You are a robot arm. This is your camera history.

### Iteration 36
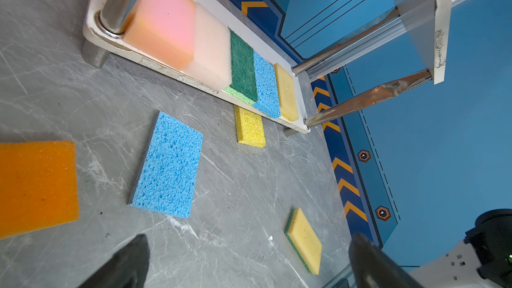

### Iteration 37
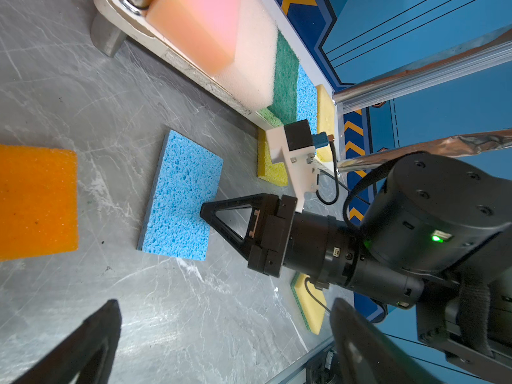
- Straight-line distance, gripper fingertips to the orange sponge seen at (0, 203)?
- roughly 15.0 centimetres

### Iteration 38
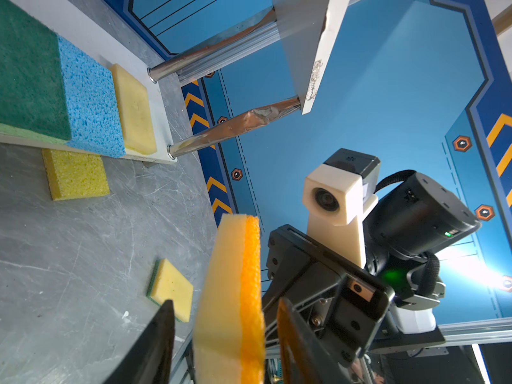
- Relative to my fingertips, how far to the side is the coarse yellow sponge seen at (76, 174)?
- left 19.9 centimetres

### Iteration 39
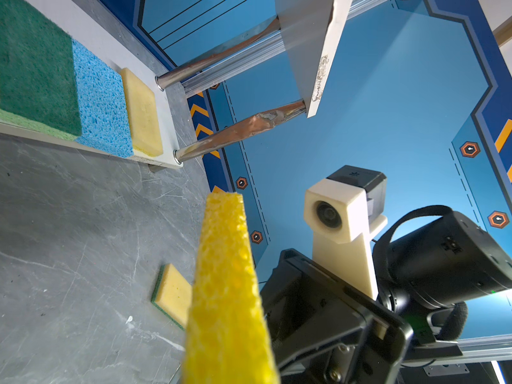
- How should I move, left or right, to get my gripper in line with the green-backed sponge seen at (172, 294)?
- left
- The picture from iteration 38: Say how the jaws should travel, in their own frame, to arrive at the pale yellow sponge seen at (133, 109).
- left 13.9 centimetres, up 4.0 centimetres and forward 28.7 centimetres
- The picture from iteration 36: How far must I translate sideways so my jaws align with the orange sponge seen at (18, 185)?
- left 18.7 centimetres
